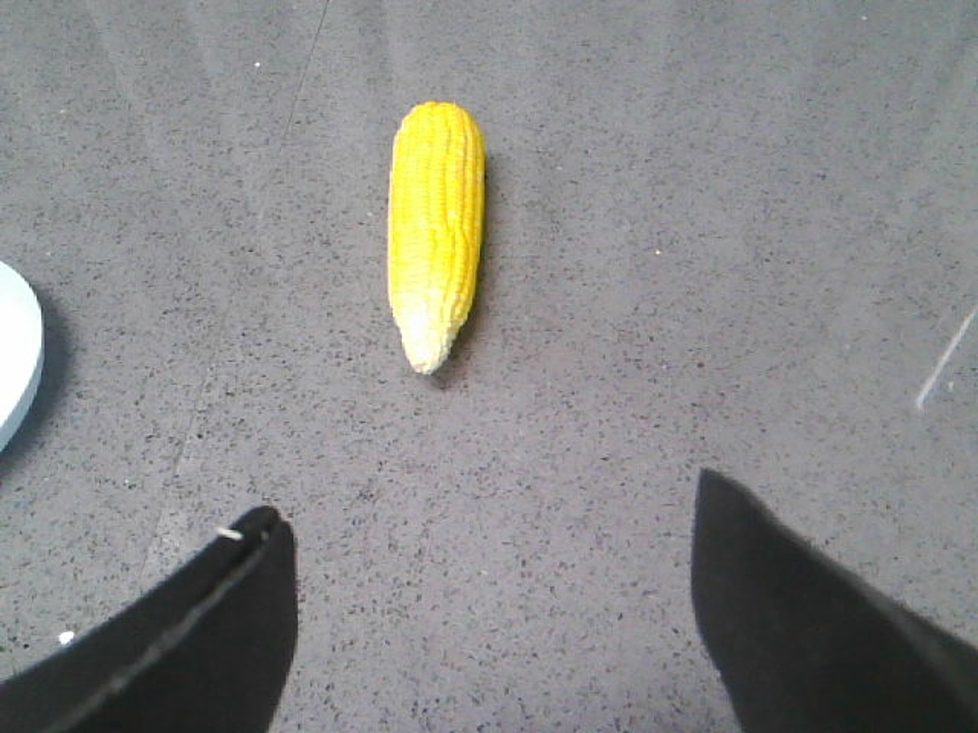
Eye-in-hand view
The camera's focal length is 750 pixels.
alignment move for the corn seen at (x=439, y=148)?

Left 2.9cm, up 3.0cm.

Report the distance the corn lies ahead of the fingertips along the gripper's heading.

31.3cm.

